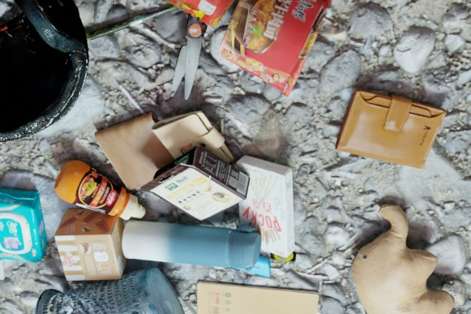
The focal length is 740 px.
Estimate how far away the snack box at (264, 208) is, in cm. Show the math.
Edge pixels: (266, 160), (272, 257)
True span ≈ 15.0 cm
Apparent span = sqrt((272 - 266)^2 + (257 - 160)^2) = 97 px
Depth = focal length * true span / apparent span = 740 * 15.0 / 97 = 114.4 cm
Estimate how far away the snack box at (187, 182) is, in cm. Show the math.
Edge pixels: (139, 189), (249, 179)
True span ≈ 16.6 cm
Apparent span = sqrt((249 - 139)^2 + (189 - 179)^2) = 110 px
Depth = focal length * true span / apparent span = 740 * 16.6 / 110 = 111.7 cm
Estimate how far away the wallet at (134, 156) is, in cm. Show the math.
Edge pixels: (121, 122), (149, 181)
True span ≈ 10.2 cm
Apparent span = sqrt((149 - 121)^2 + (181 - 122)^2) = 65 px
Depth = focal length * true span / apparent span = 740 * 10.2 / 65 = 116.1 cm
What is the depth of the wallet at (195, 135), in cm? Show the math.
Edge pixels: (152, 132), (224, 137)
True span ≈ 10.7 cm
Apparent span = sqrt((224 - 152)^2 + (137 - 132)^2) = 72 px
Depth = focal length * true span / apparent span = 740 * 10.7 / 72 = 110.0 cm
